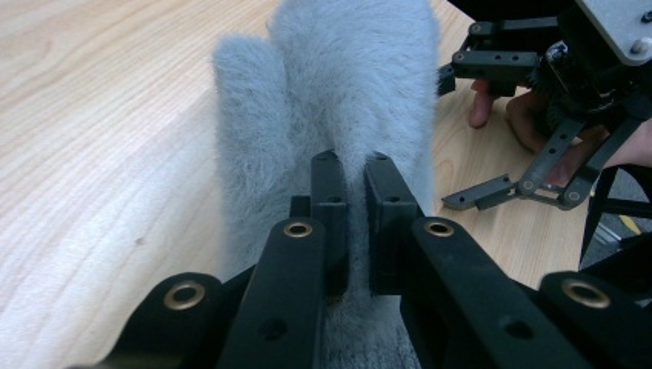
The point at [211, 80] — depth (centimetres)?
21
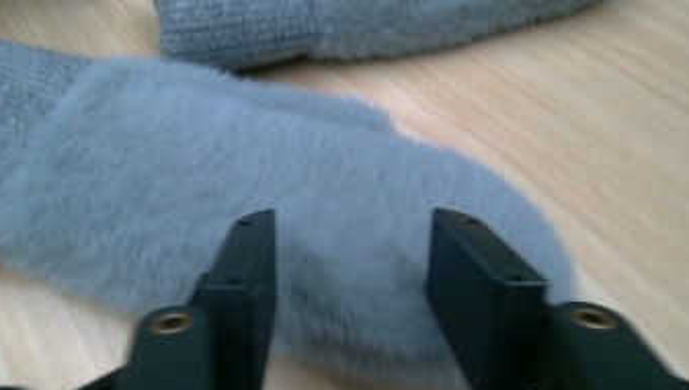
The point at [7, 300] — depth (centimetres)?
14
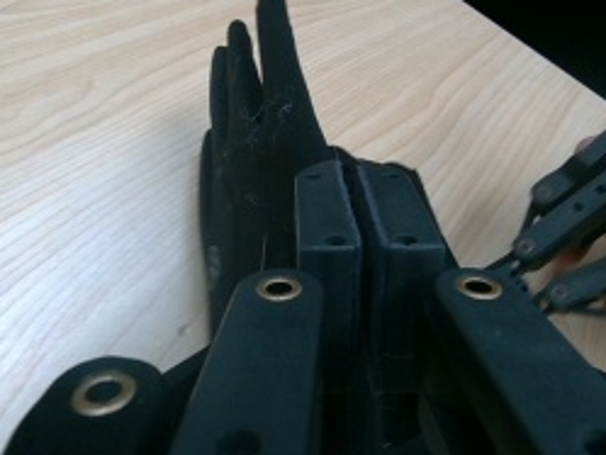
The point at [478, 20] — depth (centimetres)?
40
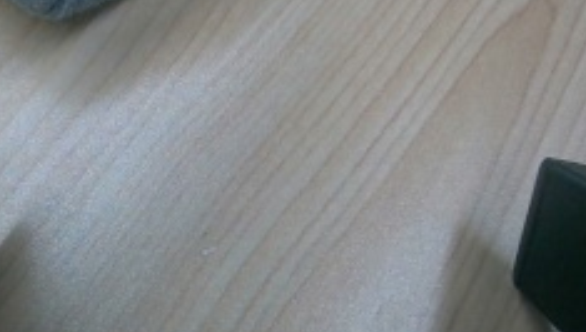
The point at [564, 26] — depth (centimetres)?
13
